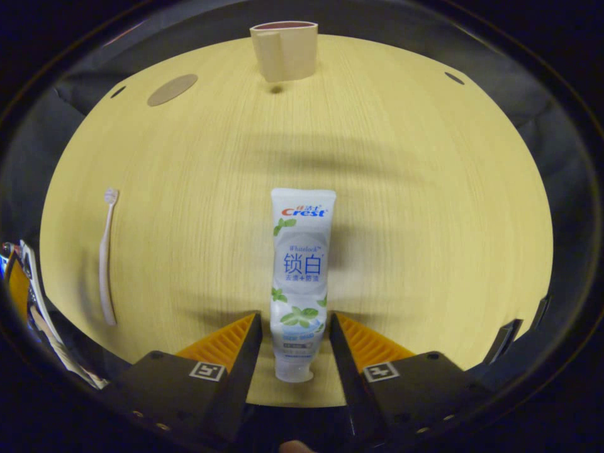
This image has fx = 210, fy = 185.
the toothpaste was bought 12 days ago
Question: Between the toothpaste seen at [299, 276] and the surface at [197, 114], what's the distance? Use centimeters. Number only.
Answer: 20

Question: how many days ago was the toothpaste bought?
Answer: the toothpaste was bought 12 days ago.

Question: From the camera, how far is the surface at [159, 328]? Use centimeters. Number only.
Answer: 12

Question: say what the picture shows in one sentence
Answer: a gripper with orange-lined fingers is positioned around a tube of crest toothpaste on a pale wooden table, with a toothbrush and a cup nearby.

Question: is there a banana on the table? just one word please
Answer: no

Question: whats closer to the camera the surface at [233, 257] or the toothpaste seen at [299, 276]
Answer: toothpaste seen at [299, 276]

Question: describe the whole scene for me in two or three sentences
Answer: a light wood-look tabletop is seen through a fisheye lens, with a white crest tube standing out in the middle between two black and orange gripper fingers. a pale toothbrush lies on the left, and a beige cup and a flat brown disc are toward the far side. the area around the table is dark, with some papers or magazines at the left edge.

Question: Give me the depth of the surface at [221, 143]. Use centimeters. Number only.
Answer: 16

